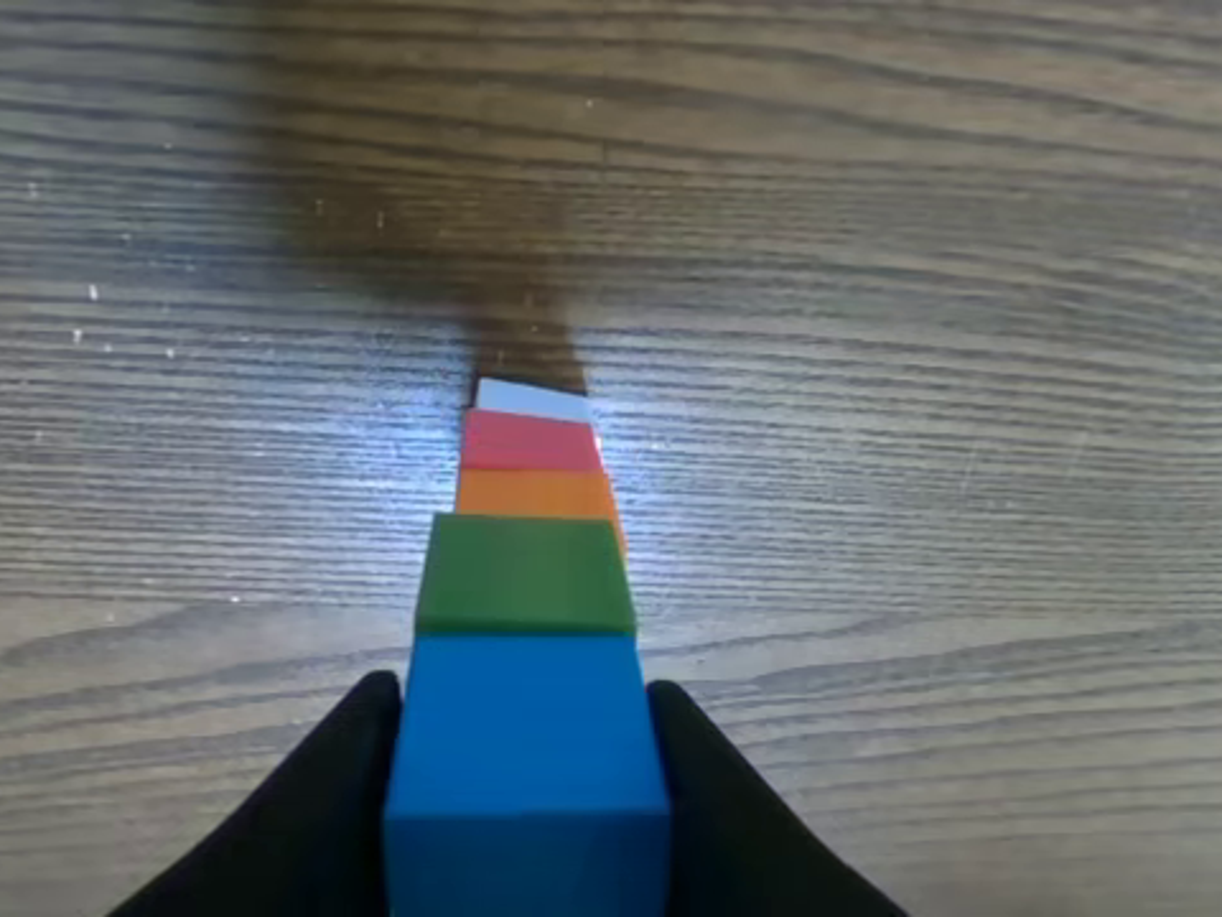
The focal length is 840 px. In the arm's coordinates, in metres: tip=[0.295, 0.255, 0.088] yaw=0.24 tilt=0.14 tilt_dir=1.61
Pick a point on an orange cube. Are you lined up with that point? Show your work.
Orange cube: at (535, 495)
Where the gripper would land: (520, 723)
Error right in the picture ≈ 0.003 m
Error up in the picture ≈ 0.013 m
Picture right, in the arm's axes = (cos(yaw), sin(yaw)) = (cos(0.24), sin(0.24)) = (0.971, 0.238)
Picture up, in the arm's axes = (-sin(yaw), cos(yaw)) = (-0.238, 0.971)
Move = error right * picture right + error up * picture up = 0.003 * (0.971, 0.238) + 0.013 * (-0.238, 0.971) = (0.000, 0.013) m
Target = tip + move = (0.295, 0.255) + (0.000, 0.013) = (0.295, 0.268) m
Length of the move = sqrt(0.000^2 + 0.013^2) = 0.013 m
Lined up (within 0.02 m)? 0.013 < 0.02, so yes
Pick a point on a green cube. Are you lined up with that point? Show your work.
Green cube: at (523, 576)
Where the gripper would land: (520, 723)
Error right in the picture ≈ 0.000 m
Error up in the picture ≈ 0.013 m
Picture right, in the arm's axes = (cos(yaw), sin(yaw)) = (cos(0.24), sin(0.24)) = (0.971, 0.238)
Picture up, in the arm's axes = (-sin(yaw), cos(yaw)) = (-0.238, 0.971)
Move = error right * picture right + error up * picture up = 0.000 * (0.971, 0.238) + 0.013 * (-0.238, 0.971) = (-0.003, 0.013) m
Target = tip + move = (0.295, 0.255) + (-0.003, 0.013) = (0.292, 0.268) m
Length of the move = sqrt((-0.003)^2 + 0.013^2) = 0.013 m
Lined up (within 0.02 m)? 0.013 < 0.02, so yes
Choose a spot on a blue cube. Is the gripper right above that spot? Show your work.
Blue cube: at (528, 762)
Where the gripper would land: (520, 723)
Error right in the picture ≈ 0.000 m
Error up in the picture ≈ 0.008 m, after correcting for the viewing angle (in raw pixels, the point is below the landing spot)
Picture right, in the arm's axes = (cos(yaw), sin(yaw)) = (cos(0.24), sin(0.24)) = (0.971, 0.238)
Picture up, in the arm's axes = (-sin(yaw), cos(yaw)) = (-0.238, 0.971)
Move = error right * picture right + error up * picture up = 0.000 * (0.971, 0.238) + 0.008 * (-0.238, 0.971) = (-0.002, 0.008) m
Target = tip + move = (0.295, 0.255) + (-0.002, 0.008) = (0.293, 0.263) m
Length of the move = sqrt((-0.002)^2 + 0.008^2) = 0.008 m
Lined up (within 0.02 m)? 0.008 < 0.02, so yes
